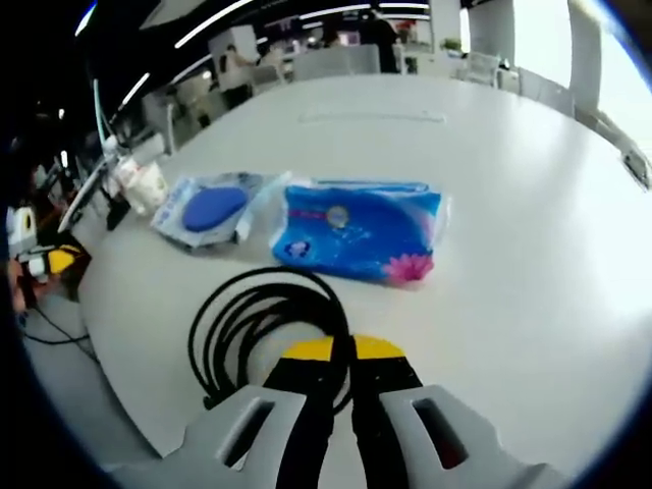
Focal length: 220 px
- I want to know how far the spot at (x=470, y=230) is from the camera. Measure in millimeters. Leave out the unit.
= 165
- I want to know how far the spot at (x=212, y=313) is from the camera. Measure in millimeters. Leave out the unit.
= 155
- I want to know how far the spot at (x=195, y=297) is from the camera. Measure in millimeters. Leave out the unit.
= 167
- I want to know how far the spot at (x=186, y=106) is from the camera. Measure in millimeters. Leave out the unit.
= 2868
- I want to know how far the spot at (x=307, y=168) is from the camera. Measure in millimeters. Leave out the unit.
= 265
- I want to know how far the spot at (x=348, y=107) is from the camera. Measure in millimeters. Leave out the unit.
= 409
